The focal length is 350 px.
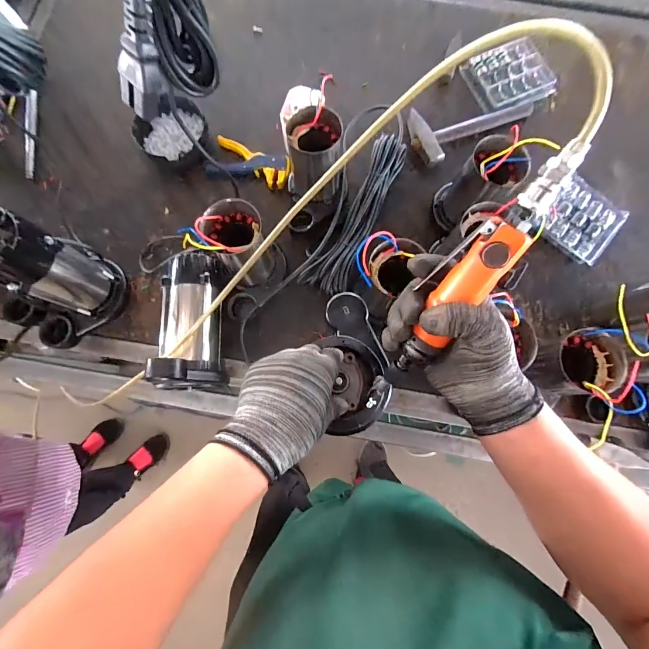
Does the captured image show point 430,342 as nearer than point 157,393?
Yes

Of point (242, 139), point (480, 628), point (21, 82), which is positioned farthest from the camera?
point (242, 139)

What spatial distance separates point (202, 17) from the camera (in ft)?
1.110

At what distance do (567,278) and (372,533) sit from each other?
2.105ft

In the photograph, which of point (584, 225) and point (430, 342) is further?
point (584, 225)

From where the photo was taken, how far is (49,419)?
1266 millimetres

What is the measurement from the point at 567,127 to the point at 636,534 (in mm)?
872

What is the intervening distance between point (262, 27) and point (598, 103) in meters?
0.852

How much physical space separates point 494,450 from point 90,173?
2.920ft

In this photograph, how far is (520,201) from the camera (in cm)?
25.9

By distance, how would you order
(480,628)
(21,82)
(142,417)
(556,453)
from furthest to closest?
(142,417), (21,82), (556,453), (480,628)

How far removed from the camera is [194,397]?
25.31 inches

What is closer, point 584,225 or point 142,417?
point 584,225

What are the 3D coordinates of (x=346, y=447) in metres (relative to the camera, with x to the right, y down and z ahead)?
(0.089, 0.498, 1.408)

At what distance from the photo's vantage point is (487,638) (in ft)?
0.772

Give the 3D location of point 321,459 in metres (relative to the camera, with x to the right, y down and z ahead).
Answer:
(-0.011, 0.555, 1.424)

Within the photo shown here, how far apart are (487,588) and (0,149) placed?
110.8 centimetres

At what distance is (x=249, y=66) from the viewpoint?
784 mm

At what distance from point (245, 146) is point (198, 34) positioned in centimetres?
40.9

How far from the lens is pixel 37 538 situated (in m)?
0.752

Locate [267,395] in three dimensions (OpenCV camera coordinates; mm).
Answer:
(-53, 66, 323)

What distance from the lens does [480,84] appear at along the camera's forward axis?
2.503 feet

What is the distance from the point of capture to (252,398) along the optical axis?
32.6cm
